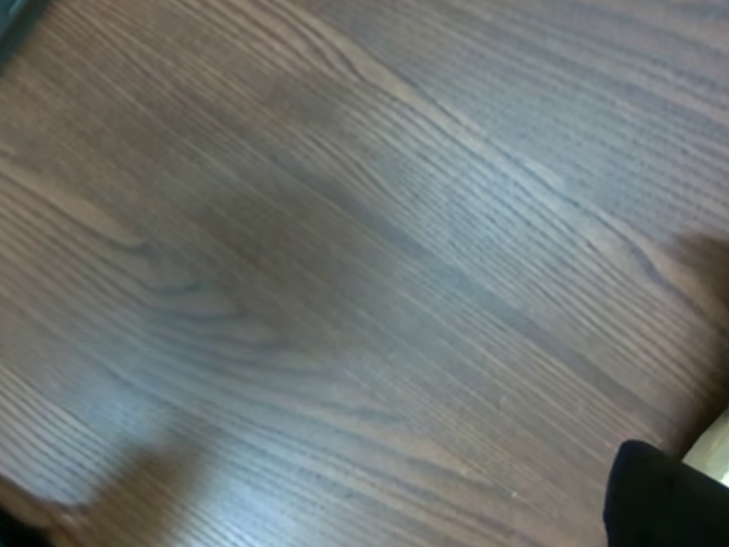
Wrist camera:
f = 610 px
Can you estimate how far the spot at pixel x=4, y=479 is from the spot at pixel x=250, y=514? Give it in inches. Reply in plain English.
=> The spot at pixel x=4, y=479 lies at a distance from the spot at pixel x=250, y=514 of about 6.4 in.
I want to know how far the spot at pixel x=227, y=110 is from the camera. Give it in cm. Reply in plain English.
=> The estimated depth of the spot at pixel x=227, y=110 from the camera is 33.8 cm.
